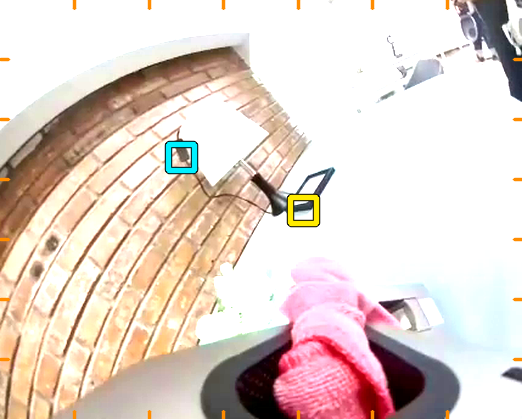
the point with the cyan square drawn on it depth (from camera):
49 centimeters
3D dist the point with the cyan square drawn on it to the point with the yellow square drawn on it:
35 centimeters
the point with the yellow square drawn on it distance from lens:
45 centimeters
